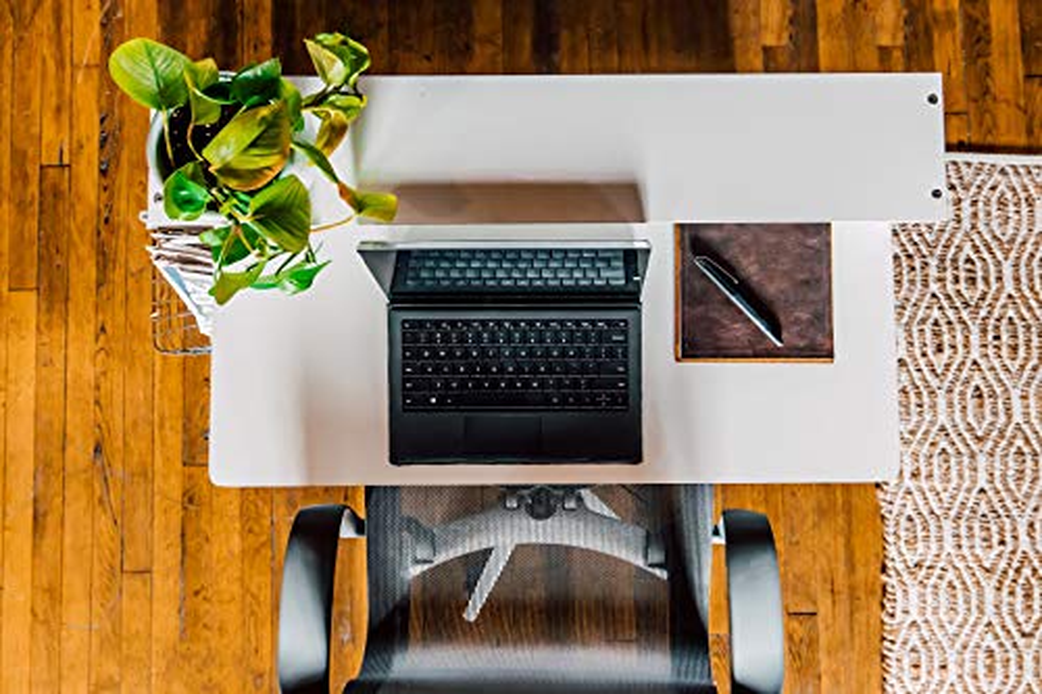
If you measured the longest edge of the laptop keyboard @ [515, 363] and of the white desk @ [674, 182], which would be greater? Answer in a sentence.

Between the white desk @ [674, 182] and the laptop keyboard @ [515, 363], the bigger item is the white desk.

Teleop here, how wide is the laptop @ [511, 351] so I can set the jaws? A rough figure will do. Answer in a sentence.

The laptop @ [511, 351] is approximately 0.3 m in width.

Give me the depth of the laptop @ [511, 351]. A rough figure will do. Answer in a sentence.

The laptop @ [511, 351] is at a depth of 1.7 m.

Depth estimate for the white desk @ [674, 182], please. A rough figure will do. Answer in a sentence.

The depth of the white desk @ [674, 182] is 1.6 m.

